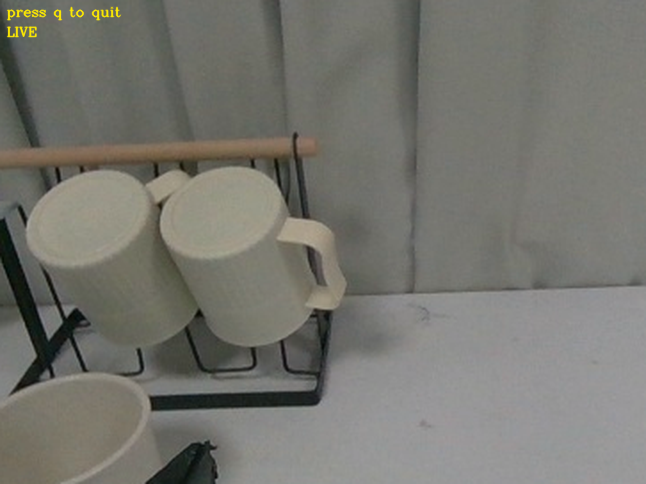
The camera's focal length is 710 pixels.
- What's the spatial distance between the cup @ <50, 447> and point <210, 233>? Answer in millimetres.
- approx. 152 mm
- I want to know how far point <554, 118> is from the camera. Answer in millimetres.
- approx. 515 mm
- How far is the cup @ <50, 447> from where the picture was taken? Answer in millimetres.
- approx. 418 mm
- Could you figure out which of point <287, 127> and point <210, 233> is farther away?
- point <287, 127>
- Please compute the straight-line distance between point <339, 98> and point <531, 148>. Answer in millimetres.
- approx. 150 mm
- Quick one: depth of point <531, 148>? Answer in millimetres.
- approx. 530 mm
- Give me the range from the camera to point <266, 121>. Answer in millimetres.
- approx. 536 mm
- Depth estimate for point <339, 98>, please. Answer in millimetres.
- approx. 520 mm
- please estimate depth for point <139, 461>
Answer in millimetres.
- approx. 370 mm
